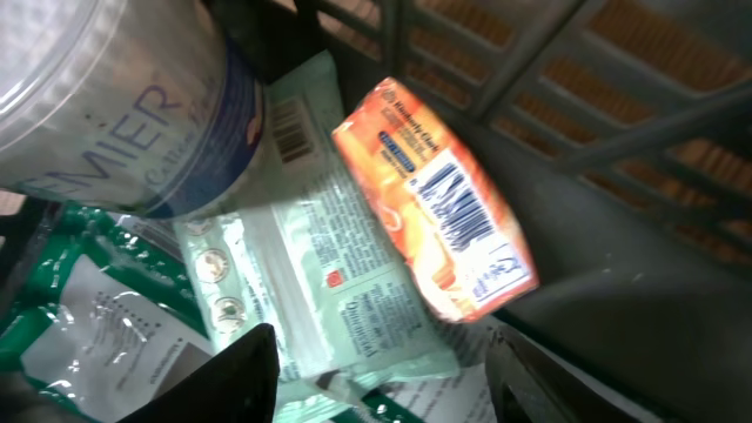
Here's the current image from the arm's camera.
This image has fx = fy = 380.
Width of the barcode at (x=288, y=131) please.
Answer:
13 mm.
